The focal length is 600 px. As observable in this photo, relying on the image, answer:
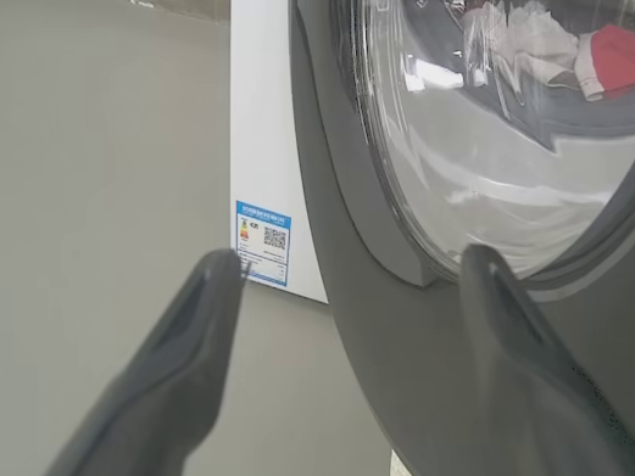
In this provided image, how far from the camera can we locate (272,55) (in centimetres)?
53.6

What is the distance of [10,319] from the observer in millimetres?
688

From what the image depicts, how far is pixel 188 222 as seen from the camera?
33.26 inches

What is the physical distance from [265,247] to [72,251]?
254mm

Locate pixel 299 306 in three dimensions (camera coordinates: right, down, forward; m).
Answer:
(-0.022, 0.087, 0.765)

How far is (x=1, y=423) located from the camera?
0.60 meters

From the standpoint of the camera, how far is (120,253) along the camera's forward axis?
786mm

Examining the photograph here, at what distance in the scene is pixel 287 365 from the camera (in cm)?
69.6

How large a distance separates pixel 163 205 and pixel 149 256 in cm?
10.4

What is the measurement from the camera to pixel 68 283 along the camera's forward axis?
0.74m

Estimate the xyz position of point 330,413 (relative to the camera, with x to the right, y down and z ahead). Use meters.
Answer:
(0.016, 0.190, 0.656)

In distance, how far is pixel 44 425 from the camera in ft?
1.98

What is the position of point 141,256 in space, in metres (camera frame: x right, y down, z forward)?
(-0.225, 0.024, 0.787)

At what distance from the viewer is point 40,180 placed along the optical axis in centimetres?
86.7
